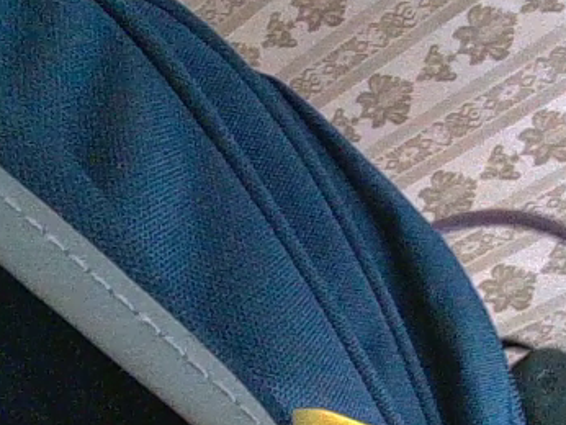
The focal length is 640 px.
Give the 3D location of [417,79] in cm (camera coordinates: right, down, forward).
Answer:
(16.0, -15.8, 75.6)

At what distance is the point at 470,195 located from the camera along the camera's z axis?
781 mm

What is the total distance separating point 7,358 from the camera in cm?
8.6

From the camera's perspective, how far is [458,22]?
0.727m

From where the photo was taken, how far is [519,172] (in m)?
0.759

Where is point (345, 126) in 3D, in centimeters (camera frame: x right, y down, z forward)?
(7.8, -10.7, 79.3)

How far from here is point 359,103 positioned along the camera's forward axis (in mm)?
782

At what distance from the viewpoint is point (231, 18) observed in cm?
79.0

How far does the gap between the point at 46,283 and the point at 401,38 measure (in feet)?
2.393

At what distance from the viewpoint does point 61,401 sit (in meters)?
0.087

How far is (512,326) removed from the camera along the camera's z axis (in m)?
0.816

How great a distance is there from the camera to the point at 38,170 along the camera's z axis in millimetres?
80

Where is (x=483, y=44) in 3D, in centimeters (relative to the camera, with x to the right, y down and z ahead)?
(23.0, -19.2, 72.7)

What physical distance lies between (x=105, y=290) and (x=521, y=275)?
2.604 feet
